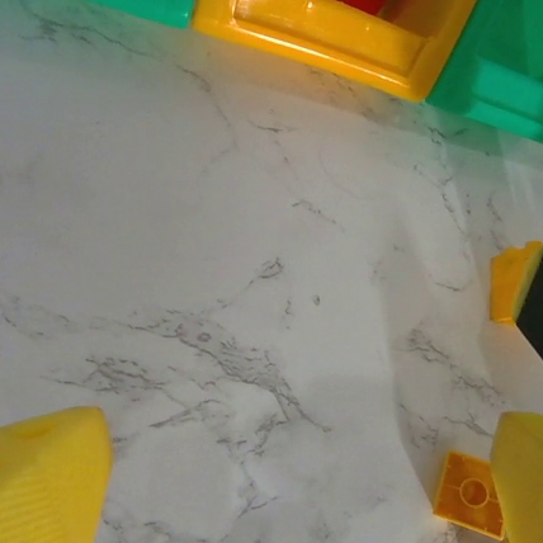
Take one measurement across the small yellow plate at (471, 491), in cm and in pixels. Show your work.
True size: about 3.2 cm
Edges: (465, 527), (484, 460)
Apparent size = sqrt((484 - 465)^2 + (527 - 460)^2) = 70 px
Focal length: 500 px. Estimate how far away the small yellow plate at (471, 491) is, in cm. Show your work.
Depth = focal length * true size / apparent size = 500 * 3.2 / 70 = 22.9 cm
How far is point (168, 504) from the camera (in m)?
0.195
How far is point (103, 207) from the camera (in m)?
0.206
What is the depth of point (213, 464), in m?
0.205
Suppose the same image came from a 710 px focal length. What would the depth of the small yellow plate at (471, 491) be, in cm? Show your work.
Depth = focal length * true size / apparent size = 710 * 3.2 / 70 = 32.5 cm
